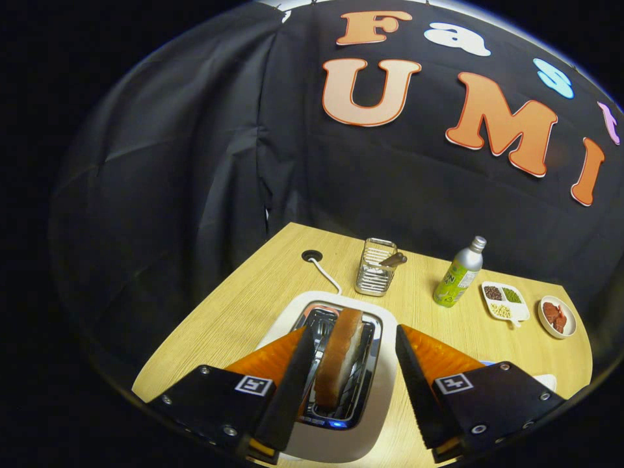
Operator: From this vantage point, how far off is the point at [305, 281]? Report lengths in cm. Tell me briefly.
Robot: The depth is 46.3 centimeters.
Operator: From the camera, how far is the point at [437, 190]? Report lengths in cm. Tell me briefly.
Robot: Roughly 56.2 centimeters.
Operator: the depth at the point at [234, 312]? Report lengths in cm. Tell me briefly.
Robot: Somewhere near 36.5 centimeters.
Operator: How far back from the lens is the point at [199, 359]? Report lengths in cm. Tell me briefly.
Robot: Depth: 25.5 centimeters.
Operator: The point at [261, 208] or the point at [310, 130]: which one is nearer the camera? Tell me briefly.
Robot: I'd say the point at [310, 130].
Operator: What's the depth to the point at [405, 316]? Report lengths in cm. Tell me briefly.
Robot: Depth: 37.1 centimeters.
